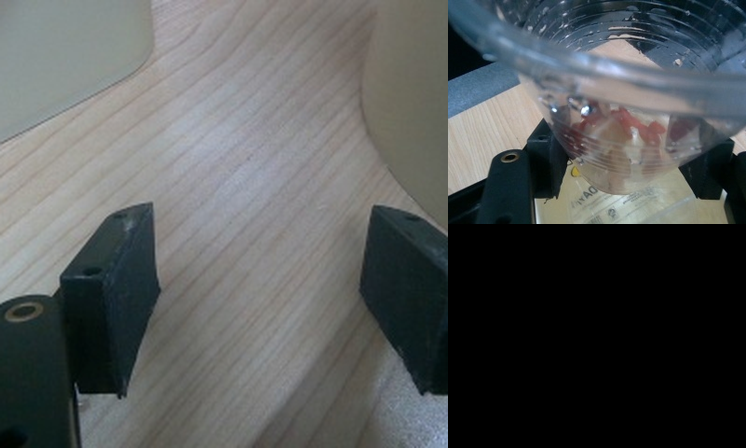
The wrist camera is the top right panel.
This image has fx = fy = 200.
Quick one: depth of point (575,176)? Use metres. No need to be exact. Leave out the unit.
0.33

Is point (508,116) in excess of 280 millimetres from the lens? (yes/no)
yes

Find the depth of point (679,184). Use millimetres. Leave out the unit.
310

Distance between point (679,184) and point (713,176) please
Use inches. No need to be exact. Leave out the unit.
11

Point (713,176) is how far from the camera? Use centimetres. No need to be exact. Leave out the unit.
7

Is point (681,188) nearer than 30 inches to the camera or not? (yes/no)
yes

